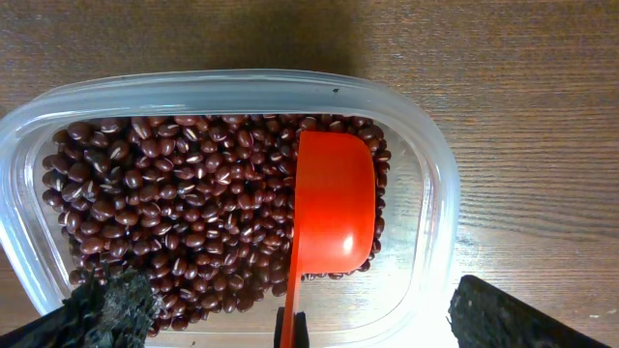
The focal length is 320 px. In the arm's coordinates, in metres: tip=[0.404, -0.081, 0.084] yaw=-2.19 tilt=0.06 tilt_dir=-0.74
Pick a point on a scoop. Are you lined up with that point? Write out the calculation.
Scoop: at (334, 196)
Where the gripper would land: (306, 250)
Error right in the image ≈ 0.010 m
Error up in the image ≈ 0.019 m
Image right, in the arm's axes = (cos(yaw), sin(yaw)) = (cos(-2.19), sin(-2.19)) = (-0.580, -0.814)
Image up, in the arm's axes = (-sin(yaw), cos(yaw)) = (0.814, -0.580)
Move = error right * image right + error up * image up = 0.010 * (-0.580, -0.814) + 0.019 * (0.814, -0.580) = (0.010, -0.019) m
Goal = tip + move = (0.404, -0.081) + (0.010, -0.019) = (0.414, -0.100) m
Length of the move = sqrt(0.010^2 + (-0.019)^2) = 0.021 m
Lined up (within 0.02 m)? 0.021 >= 0.02, so no
